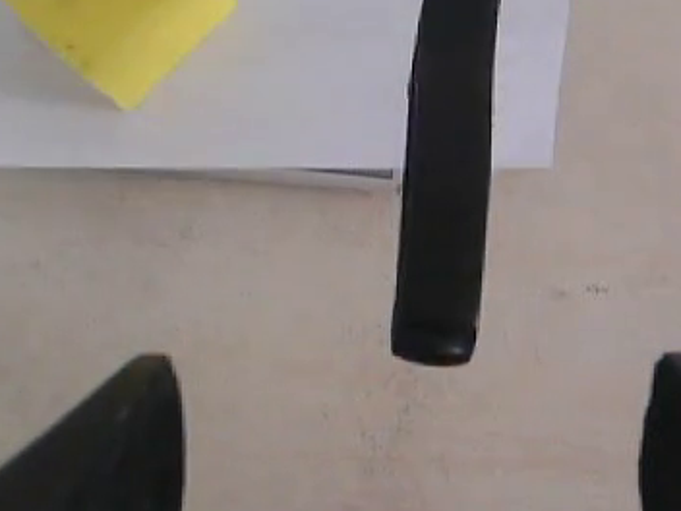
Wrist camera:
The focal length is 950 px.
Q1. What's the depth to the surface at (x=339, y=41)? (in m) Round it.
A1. 0.37 metres

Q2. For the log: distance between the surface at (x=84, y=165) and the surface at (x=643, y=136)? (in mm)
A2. 227 millimetres

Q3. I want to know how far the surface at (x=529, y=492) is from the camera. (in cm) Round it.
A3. 39 centimetres

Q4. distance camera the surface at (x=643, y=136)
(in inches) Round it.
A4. 16 inches

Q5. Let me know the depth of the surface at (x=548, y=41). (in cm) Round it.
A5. 39 centimetres

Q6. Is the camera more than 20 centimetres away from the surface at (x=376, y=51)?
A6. yes

